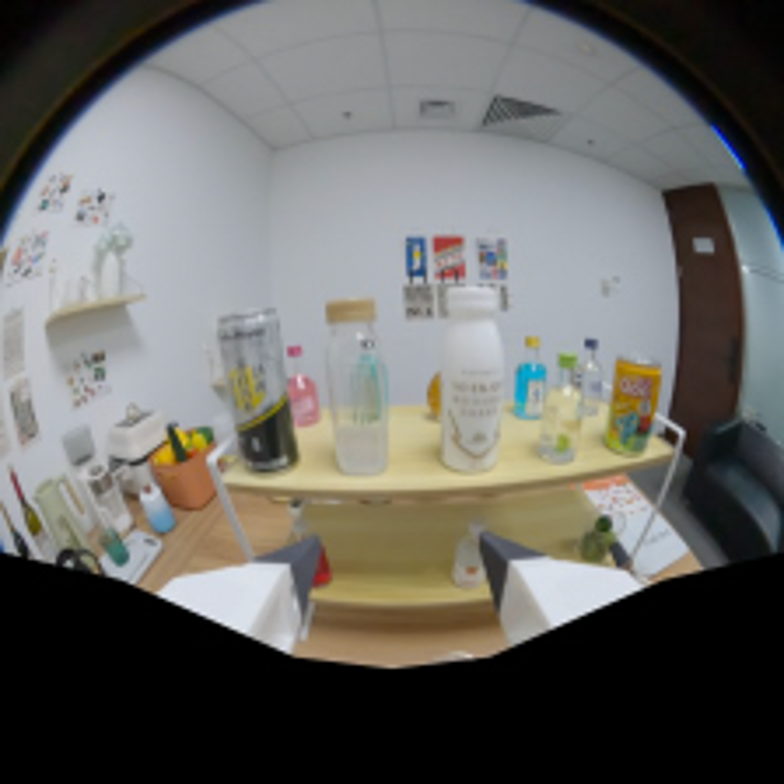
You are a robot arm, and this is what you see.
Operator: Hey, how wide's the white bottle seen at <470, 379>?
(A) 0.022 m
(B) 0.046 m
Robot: (B) 0.046 m
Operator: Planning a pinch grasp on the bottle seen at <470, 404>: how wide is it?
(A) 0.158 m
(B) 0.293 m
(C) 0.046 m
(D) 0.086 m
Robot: (C) 0.046 m
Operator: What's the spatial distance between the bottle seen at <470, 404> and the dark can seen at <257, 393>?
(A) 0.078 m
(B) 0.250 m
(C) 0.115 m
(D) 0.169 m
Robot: (D) 0.169 m
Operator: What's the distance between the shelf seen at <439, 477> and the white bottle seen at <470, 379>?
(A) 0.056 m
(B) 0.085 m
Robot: (B) 0.085 m
